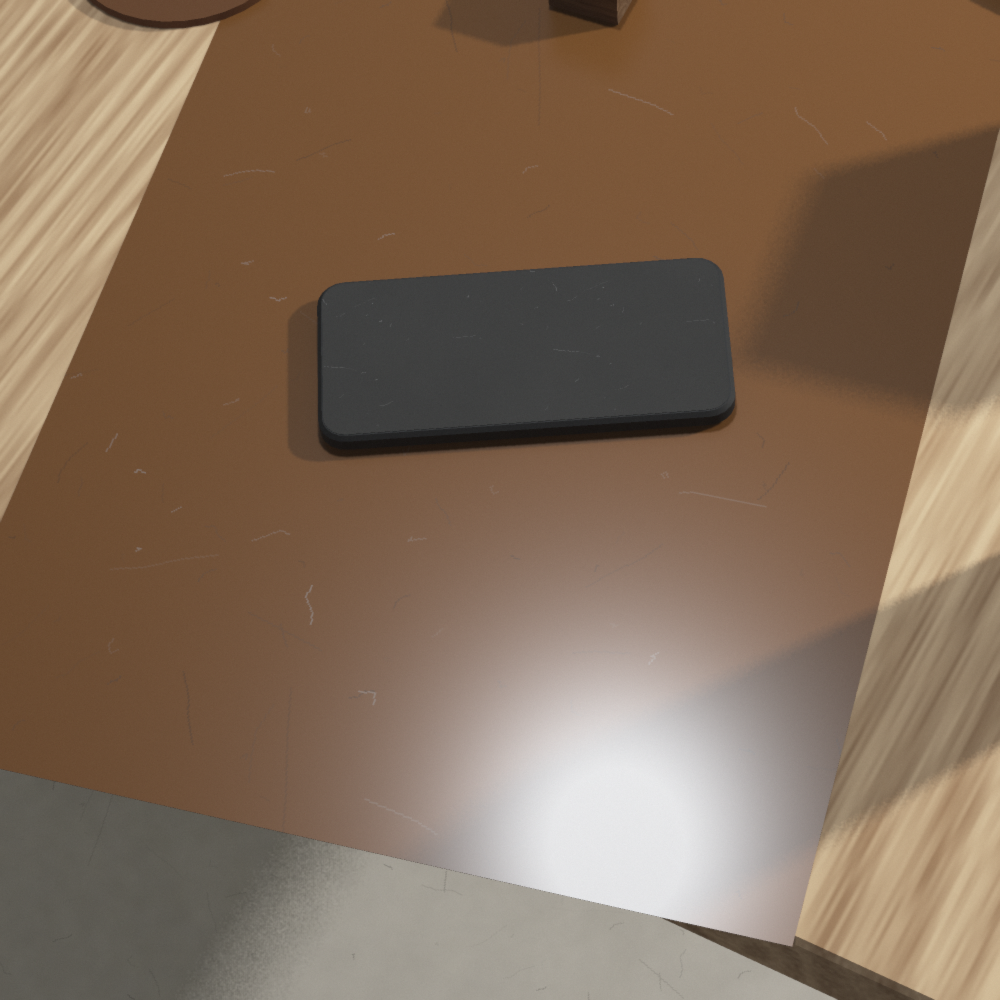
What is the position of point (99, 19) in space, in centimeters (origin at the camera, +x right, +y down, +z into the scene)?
(-15.9, -19.1, 126.0)

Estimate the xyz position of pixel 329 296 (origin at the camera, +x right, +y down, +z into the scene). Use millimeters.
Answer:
(-63, -75, 1163)

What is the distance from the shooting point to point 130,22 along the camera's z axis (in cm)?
125.7

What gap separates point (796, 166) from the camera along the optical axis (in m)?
1.194

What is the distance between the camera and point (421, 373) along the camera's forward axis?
1.141 meters

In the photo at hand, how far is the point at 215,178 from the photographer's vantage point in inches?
47.61

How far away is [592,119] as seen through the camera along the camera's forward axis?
1214mm

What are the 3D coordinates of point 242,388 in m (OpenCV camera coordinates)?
(-0.094, -0.041, 1.152)

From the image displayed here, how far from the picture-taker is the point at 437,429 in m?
1.127

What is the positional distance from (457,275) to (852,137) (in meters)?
0.163

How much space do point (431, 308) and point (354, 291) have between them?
30mm

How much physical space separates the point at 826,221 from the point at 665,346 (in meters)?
0.087

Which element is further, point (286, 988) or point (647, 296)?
point (286, 988)

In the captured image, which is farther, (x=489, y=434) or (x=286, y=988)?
(x=286, y=988)

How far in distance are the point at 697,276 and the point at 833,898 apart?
0.829 feet

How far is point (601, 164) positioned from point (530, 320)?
8.4cm

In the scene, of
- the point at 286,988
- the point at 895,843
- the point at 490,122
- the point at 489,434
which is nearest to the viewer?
the point at 895,843

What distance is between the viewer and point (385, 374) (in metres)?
1.141

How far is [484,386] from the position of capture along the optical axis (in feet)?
3.726

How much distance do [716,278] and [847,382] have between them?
0.063 metres

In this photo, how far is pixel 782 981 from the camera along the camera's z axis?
1.917 metres

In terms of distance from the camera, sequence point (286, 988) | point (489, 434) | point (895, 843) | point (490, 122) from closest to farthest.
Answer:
point (895, 843) → point (489, 434) → point (490, 122) → point (286, 988)

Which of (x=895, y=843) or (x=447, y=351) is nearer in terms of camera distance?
(x=895, y=843)
